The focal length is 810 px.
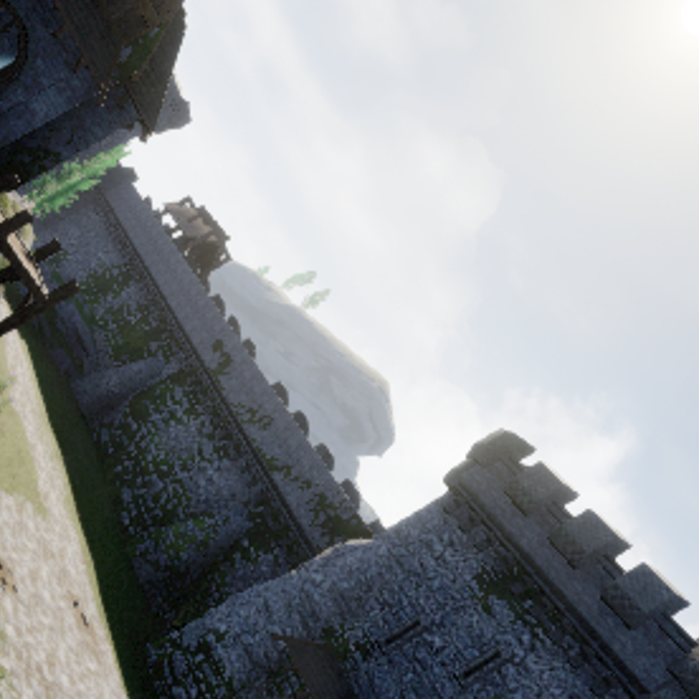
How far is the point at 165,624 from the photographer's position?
37126mm

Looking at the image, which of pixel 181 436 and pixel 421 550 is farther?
pixel 181 436

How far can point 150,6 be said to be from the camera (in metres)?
23.6

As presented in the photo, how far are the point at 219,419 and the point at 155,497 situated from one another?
550 centimetres

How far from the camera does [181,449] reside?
144 feet

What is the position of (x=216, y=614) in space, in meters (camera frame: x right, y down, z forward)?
(-5.46, 10.22, 32.20)

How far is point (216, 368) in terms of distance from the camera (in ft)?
154

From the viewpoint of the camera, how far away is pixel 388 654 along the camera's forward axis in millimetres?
30741

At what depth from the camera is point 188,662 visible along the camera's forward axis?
102 feet

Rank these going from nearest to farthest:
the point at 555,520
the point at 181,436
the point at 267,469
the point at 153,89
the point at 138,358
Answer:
the point at 153,89 < the point at 555,520 < the point at 267,469 < the point at 181,436 < the point at 138,358

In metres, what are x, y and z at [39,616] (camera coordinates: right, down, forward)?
(-8.46, 7.17, 21.33)

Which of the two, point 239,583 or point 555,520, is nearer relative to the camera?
point 555,520

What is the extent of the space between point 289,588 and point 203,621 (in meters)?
3.60

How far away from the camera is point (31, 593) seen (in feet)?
71.0

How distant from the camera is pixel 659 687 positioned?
91.0ft

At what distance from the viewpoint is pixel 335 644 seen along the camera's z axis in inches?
1236

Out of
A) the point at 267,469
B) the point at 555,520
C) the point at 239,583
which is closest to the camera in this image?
the point at 555,520

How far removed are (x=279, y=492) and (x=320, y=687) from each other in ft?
37.8

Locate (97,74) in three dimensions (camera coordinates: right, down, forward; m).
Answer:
(-7.77, -8.46, 23.27)

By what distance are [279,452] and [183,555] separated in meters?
7.09

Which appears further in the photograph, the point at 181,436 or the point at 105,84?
the point at 181,436

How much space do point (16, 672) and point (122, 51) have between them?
17.7 m

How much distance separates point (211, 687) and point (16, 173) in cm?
2024
